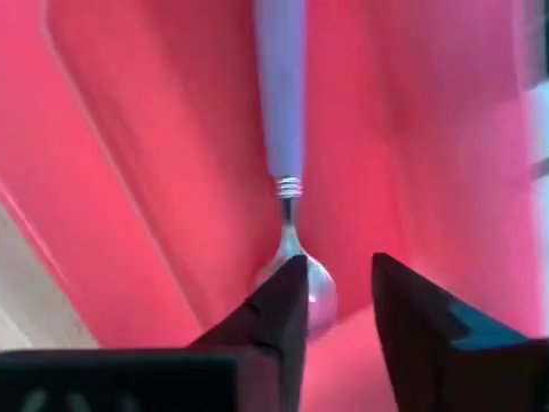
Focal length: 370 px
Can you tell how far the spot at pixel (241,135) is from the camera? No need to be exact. Estimated at 6 inches.
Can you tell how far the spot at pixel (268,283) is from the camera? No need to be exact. Estimated at 3 inches.
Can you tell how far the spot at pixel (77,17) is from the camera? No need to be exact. Estimated at 5 inches.
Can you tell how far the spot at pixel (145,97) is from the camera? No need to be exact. Estimated at 5 inches.
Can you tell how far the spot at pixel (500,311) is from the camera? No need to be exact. Estimated at 6 inches.
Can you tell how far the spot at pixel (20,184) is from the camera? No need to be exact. Estimated at 5 inches.
